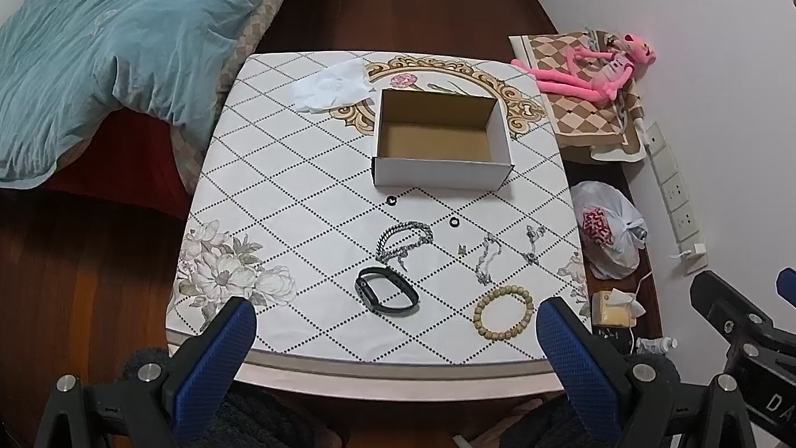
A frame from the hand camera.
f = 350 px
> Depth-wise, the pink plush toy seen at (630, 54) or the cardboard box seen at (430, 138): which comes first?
The cardboard box
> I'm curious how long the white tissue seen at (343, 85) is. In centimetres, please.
~13.0 cm
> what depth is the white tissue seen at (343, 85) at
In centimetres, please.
~54.7 cm
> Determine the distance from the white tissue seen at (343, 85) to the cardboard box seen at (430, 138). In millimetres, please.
~174 mm
